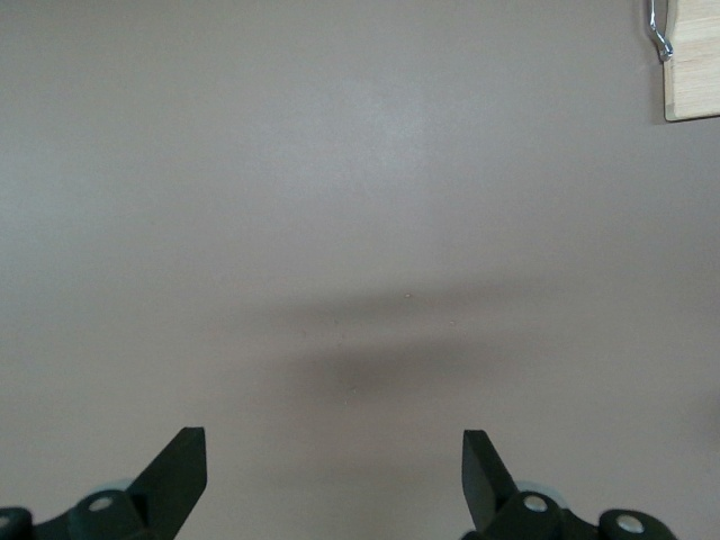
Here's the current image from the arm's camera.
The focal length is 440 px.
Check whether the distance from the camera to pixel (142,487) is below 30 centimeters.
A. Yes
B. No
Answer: A
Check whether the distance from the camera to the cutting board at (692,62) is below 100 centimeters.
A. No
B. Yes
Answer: B
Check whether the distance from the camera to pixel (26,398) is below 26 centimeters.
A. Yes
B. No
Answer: B
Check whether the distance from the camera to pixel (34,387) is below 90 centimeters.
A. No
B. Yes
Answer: B
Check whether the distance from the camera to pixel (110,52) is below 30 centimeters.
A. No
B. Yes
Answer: A
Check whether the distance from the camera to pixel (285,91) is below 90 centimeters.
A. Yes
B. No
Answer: A
